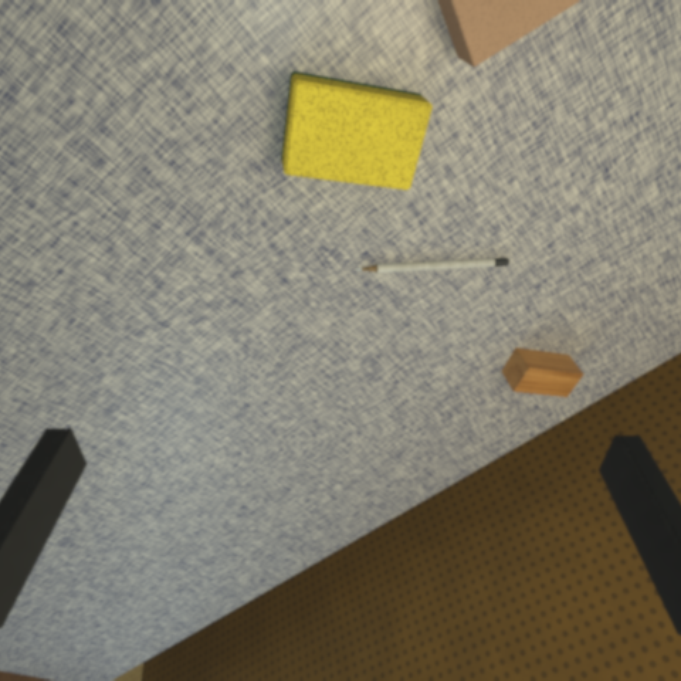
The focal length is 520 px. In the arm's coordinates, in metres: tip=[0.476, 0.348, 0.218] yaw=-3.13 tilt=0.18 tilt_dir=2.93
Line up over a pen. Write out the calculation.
Pen: pixel (436, 266)
Where the gripper would land: (266, 77)
Offset right in the picture: about 0.124 m
Offset up in the picture: about -0.141 m
Picture right, in the arm's axes = (cos(yaw), sin(yaw)) = (cos(-3.13), sin(-3.13)) = (-1.000, -0.012)
Picture up, in the arm's axes = (-sin(yaw), cos(yaw)) = (0.012, -1.000)
Move = offset right * picture right + offset up * picture up = 0.124 * (-1.000, -0.012) + (-0.141) * (0.012, -1.000) = (-0.126, 0.140) m
Goal = tip + move = (0.476, 0.348) + (-0.126, 0.140) = (0.350, 0.488) m
Length of the move = sqrt((-0.126)^2 + 0.140^2) = 0.188 m
Lined up to begin with (within 0.02 m)? 0.188 >= 0.02, so no
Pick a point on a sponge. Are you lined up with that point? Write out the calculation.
Sponge: pixel (352, 131)
Where the gripper would land: (266, 77)
Offset right in the picture: about 0.050 m
Offset up in the picture: about -0.027 m
Picture right, in the arm's axes = (cos(yaw), sin(yaw)) = (cos(-3.13), sin(-3.13)) = (-1.000, -0.012)
Picture up, in the arm's axes = (-sin(yaw), cos(yaw)) = (0.012, -1.000)
Move = offset right * picture right + offset up * picture up = 0.050 * (-1.000, -0.012) + (-0.027) * (0.012, -1.000) = (-0.050, 0.026) m
Goal = tip + move = (0.476, 0.348) + (-0.050, 0.026) = (0.426, 0.374) m
Length of the move = sqrt((-0.050)^2 + 0.026^2) = 0.056 m
Lined up (within 0.02 m)? 0.056 >= 0.02, so no
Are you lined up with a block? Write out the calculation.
Block: pixel (541, 372)
Where the gripper would land: (266, 77)
Offset right in the picture: about 0.233 m
Offset up in the picture: about -0.253 m
Picture right, in the arm's axes = (cos(yaw), sin(yaw)) = (cos(-3.13), sin(-3.13)) = (-1.000, -0.012)
Picture up, in the arm's axes = (-sin(yaw), cos(yaw)) = (0.012, -1.000)
Move = offset right * picture right + offset up * picture up = 0.233 * (-1.000, -0.012) + (-0.253) * (0.012, -1.000) = (-0.236, 0.250) m
Goal = tip + move = (0.476, 0.348) + (-0.236, 0.250) = (0.240, 0.598) m
Length of the move = sqrt((-0.236)^2 + 0.250^2) = 0.344 m
Lined up (within 0.02 m)? 0.344 >= 0.02, so no
